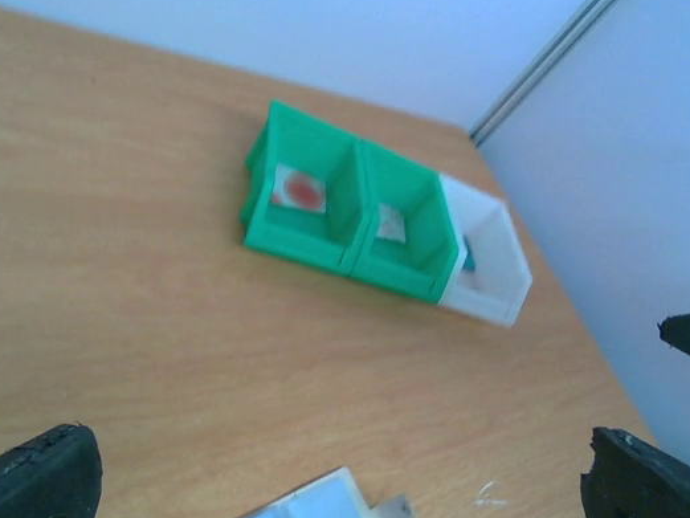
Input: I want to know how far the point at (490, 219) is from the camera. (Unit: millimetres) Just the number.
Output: 739
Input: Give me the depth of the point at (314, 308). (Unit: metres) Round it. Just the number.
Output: 0.54
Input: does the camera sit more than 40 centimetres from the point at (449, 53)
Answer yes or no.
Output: yes
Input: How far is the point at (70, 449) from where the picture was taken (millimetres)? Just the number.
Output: 83
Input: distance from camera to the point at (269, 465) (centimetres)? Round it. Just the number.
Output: 42
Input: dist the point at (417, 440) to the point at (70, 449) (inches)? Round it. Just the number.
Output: 18
